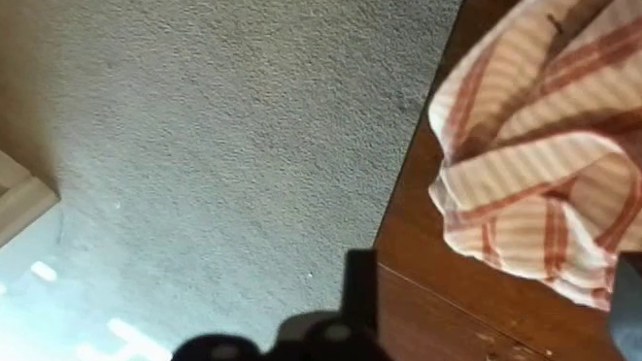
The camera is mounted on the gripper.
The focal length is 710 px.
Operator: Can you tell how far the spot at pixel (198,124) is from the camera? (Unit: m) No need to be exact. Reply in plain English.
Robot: Maybe 1.6 meters.
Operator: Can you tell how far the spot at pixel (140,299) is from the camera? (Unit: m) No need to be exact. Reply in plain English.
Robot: Maybe 2.2 meters.
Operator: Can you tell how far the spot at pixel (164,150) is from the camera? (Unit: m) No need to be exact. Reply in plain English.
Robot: Maybe 1.7 meters.
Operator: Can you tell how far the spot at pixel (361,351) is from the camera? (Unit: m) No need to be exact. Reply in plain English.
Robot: Maybe 0.1 meters.
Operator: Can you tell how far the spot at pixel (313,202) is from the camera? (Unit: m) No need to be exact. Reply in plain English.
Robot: Maybe 1.5 meters.
